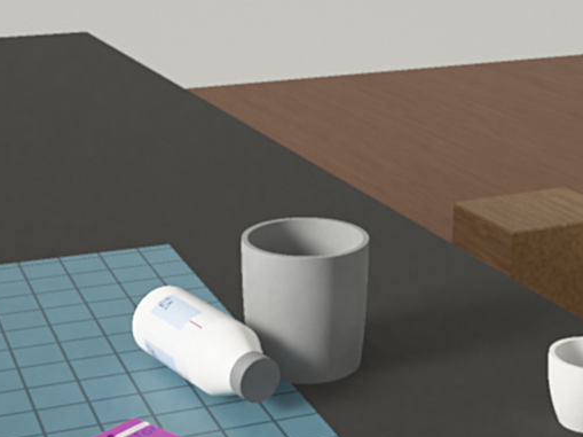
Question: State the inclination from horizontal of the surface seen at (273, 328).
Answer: 87°

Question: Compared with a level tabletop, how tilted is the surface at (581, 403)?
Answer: 79°

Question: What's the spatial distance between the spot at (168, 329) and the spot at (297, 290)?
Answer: 90 mm

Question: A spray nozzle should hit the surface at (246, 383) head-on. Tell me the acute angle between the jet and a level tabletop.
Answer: 1°

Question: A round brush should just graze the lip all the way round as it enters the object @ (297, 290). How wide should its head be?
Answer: 78 mm

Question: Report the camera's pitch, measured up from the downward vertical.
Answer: 72°

